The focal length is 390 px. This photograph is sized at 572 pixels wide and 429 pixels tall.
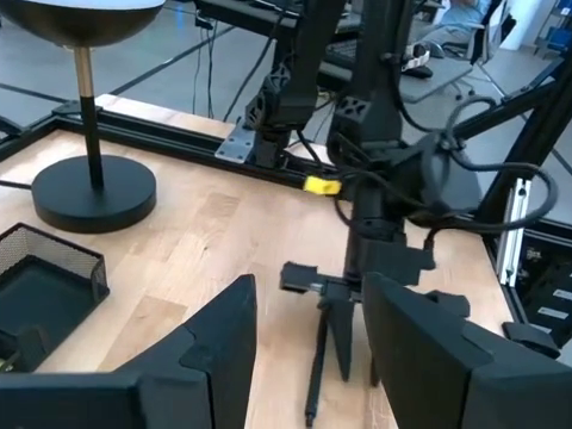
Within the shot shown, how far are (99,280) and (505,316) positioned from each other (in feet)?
1.54

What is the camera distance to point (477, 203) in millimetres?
325

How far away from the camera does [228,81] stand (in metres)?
3.36

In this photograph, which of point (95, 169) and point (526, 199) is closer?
point (95, 169)

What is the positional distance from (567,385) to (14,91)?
11.365ft

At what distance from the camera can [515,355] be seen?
2.41 inches

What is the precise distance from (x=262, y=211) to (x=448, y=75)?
860 mm

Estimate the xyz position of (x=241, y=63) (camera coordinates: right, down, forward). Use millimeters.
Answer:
(-441, -1476, 3768)

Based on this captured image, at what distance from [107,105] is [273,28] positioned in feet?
1.82

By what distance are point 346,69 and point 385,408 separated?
0.88 m

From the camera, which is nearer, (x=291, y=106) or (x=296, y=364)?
(x=296, y=364)

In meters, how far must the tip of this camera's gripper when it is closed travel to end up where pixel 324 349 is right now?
0.30

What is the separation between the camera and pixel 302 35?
0.49 metres

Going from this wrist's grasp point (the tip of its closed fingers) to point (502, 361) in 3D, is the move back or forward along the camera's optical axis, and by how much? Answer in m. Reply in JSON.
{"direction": "back", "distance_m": 0.050}

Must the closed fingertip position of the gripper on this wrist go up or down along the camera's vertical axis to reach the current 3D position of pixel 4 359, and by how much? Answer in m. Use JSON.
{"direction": "down", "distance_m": 0.098}

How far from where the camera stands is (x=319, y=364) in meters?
0.37

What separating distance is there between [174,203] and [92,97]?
172 millimetres

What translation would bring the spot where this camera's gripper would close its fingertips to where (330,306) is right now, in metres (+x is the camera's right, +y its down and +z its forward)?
(0.036, 0.067, 0.257)

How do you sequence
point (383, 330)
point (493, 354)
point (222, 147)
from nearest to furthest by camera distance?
point (493, 354)
point (383, 330)
point (222, 147)

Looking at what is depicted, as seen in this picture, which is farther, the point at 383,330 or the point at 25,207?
the point at 25,207

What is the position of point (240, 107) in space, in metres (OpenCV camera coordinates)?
(-0.364, -0.839, 3.033)

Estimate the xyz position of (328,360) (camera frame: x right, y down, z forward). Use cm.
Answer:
(4.1, 14.4, 38.0)

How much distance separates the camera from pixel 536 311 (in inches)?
26.19

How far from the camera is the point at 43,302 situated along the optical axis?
36.6 centimetres

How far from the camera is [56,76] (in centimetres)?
301.4

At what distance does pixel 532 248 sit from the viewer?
61.9 centimetres

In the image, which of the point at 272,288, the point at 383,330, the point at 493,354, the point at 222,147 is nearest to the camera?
the point at 493,354
